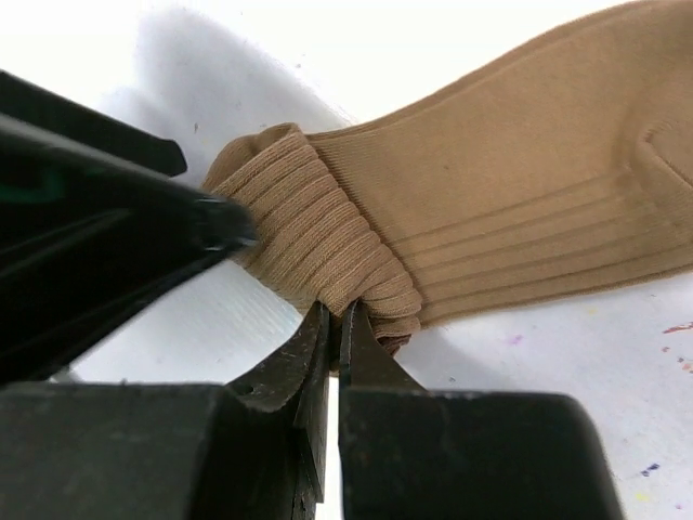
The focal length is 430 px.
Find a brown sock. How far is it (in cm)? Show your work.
Location: (533, 183)
Edges: (446, 86), (514, 304)
Size in the image = √((514 - 446)² + (304 - 86)²) = 228 px
True size ≈ 7.9 cm
Distance from the camera = focal length · true size / size in the image = 430 · 7.9 / 228 = 14.9 cm
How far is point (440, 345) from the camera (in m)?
0.17
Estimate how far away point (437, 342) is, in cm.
16.7
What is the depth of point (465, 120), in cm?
14.3
